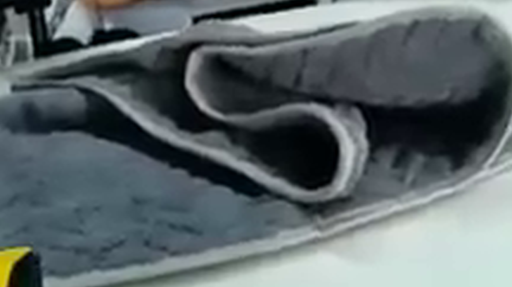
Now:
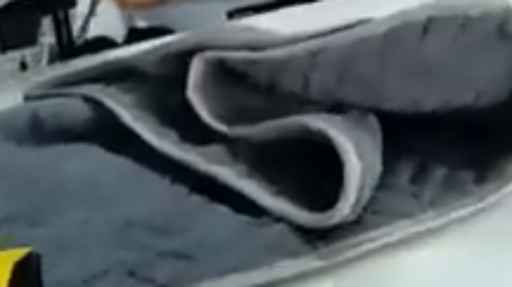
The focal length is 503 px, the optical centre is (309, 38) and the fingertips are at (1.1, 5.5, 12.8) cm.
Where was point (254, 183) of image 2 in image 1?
[253, 165]
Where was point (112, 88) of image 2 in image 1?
[107, 80]
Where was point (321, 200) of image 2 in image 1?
[316, 179]
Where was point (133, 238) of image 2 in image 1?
[143, 212]
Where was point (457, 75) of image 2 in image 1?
[435, 74]
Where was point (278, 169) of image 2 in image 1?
[275, 153]
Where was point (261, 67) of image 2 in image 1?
[256, 62]
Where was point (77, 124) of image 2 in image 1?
[72, 113]
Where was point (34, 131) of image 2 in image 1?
[27, 119]
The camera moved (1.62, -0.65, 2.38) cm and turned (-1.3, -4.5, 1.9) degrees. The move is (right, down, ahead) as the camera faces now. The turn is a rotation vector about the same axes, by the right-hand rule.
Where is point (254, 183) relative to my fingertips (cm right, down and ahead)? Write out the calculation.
In image 1: (253, 165)
Lens distortion: small
Corrected for the turn = (253, 165) rotated by (1.3, 4.5, -1.9) degrees = (297, 153)
Disparity in x = 297 - 254 = 43 px
Pixels from centre = 297 - 309 = -12 px
Depth = (focal length * move right - pixels from centre * move ahead) / disparity = (503 * 1.62 - (-12) * 2.38) / 43 = (814.86 - (-28.56)) / 43 = 843.42 / 43 = 19.6 cm
Right of the camera: about -2.2 cm
Down from the camera: about 5.9 cm
From the fingertips = (right, down, depth) - fingertips = (-2.2, 5.9, 19.6) - (1.1, 5.5, 12.8) = (-3.3, 0.4, 6.8) cm
Would closing now pinch that exact spot? no
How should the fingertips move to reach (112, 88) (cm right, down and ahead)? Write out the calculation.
In image 1: (107, 80)
Lens distortion: noticeable, but triangulation still works here
Corrected for the turn = (107, 80) rotated by (1.3, 4.5, -1.9) degrees = (153, 73)
Disparity in x = 153 - 112 = 41 px
Pixels from centre = 153 - 309 = -156 px
Depth = (focal length * move right - pixels from centre * move ahead) / disparity = (503 * 1.62 - (-156) * 2.38) / 41 = (814.86 - (-371.28)) / 41 = 1186.14 / 41 = 28.9 cm
Right of the camera: about -12.0 cm
Down from the camera: about 3.1 cm
From the fingertips = (right, down, depth) - fingertips = (-12.0, 3.1, 28.9) - (1.1, 5.5, 12.8) = (-13.1, -2.4, 16.1) cm
Would closing now pinch that exact spot? no
